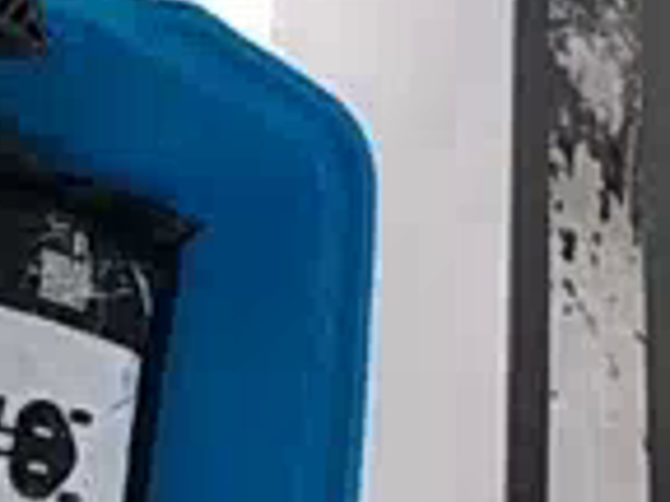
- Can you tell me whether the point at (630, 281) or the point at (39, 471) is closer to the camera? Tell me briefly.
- It looks like the point at (39, 471) is nearer.
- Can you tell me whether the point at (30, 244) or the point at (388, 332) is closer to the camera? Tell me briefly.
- It looks like the point at (30, 244) is nearer.
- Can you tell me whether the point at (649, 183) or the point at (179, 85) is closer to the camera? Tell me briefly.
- It looks like the point at (179, 85) is nearer.
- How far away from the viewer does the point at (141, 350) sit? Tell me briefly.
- The depth is 288 millimetres.
